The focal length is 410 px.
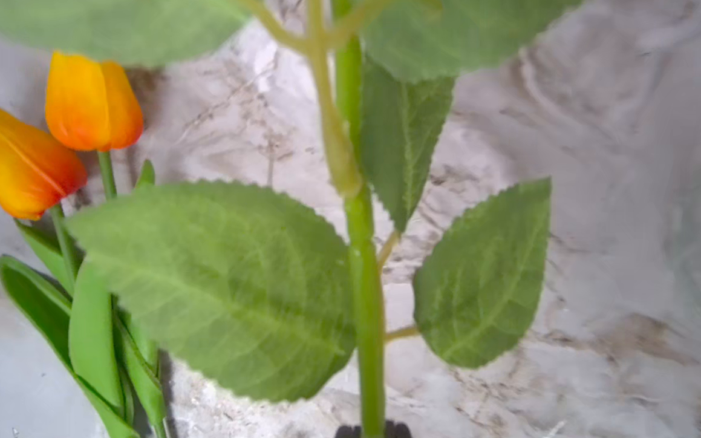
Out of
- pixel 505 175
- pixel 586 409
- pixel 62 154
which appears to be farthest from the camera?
pixel 586 409

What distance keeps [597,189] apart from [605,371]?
100mm

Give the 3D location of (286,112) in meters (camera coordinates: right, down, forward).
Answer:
(-0.031, -0.049, 0.203)

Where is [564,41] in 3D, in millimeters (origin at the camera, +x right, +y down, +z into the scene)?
(111, -86, 204)

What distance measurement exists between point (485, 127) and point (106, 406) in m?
0.226

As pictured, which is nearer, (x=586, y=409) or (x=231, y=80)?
(x=231, y=80)

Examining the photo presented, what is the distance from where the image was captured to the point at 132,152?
20.4cm

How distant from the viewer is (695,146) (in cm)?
21.3

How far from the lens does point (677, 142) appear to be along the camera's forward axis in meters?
0.212

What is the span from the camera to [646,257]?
0.724 ft

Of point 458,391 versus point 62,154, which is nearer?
point 62,154

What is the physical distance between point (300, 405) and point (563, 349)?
0.496 feet

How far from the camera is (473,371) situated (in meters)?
0.226

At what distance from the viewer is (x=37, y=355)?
0.711 ft

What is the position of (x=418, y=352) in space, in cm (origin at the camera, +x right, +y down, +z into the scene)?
(3.8, 6.9, 22.3)

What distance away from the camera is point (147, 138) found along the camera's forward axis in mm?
203

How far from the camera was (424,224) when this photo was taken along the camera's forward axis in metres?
0.214

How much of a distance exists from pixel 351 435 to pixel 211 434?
16.9 cm

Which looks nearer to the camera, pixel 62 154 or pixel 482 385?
pixel 62 154

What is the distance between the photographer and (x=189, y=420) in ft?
0.736

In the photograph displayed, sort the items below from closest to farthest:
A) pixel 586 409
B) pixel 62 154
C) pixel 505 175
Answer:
pixel 62 154, pixel 505 175, pixel 586 409

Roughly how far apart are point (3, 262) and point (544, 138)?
0.277m

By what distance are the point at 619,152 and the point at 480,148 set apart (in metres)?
0.078
